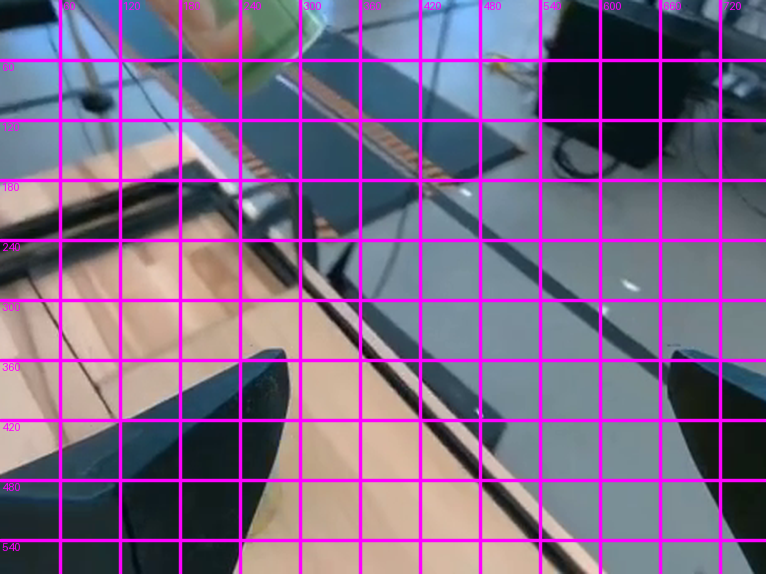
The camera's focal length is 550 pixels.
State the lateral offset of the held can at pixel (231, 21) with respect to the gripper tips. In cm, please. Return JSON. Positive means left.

{"left_cm": 11.0}

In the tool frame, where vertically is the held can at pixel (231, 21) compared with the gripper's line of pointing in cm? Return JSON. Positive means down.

{"down_cm": -7.9}

